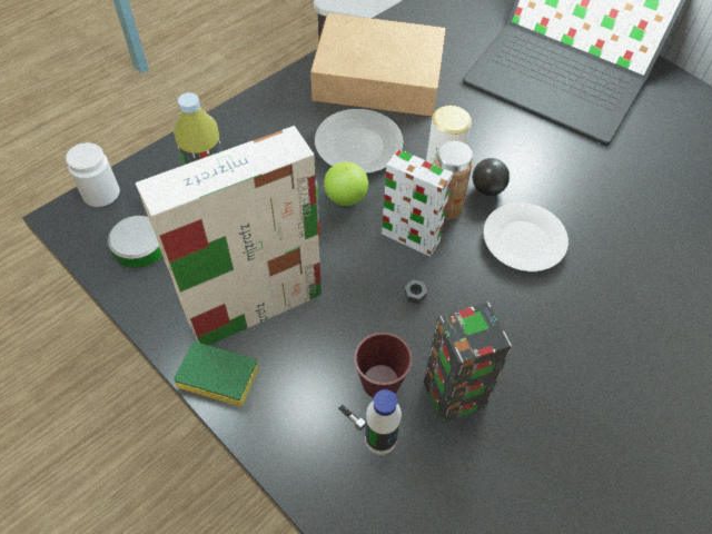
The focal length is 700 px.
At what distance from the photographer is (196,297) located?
0.953m

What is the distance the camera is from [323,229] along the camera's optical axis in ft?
3.897

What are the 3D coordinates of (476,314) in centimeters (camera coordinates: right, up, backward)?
(15.2, -6.0, -87.6)

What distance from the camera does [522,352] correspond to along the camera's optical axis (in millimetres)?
1062

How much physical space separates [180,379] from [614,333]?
0.661 metres

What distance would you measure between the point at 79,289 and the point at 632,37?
62.39 inches

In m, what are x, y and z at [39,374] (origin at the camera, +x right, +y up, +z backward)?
(-0.830, -0.282, -1.892)

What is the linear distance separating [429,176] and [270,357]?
1.176ft

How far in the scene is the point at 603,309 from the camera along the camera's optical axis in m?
1.105

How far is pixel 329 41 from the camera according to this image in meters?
1.352

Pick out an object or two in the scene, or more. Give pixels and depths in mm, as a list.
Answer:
- plate [358,139]: 1300 mm
- nut [415,297]: 1095 mm
- ball [491,176]: 1183 mm
- can [134,243]: 1124 mm

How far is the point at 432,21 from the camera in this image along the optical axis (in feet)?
4.939

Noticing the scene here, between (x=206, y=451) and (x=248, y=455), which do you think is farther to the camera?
(x=206, y=451)

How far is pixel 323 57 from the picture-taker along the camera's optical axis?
4.350 ft

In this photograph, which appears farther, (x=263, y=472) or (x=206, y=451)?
(x=206, y=451)

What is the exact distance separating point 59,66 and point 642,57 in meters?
2.034

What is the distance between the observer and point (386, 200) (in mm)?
1107

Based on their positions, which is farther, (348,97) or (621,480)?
(348,97)
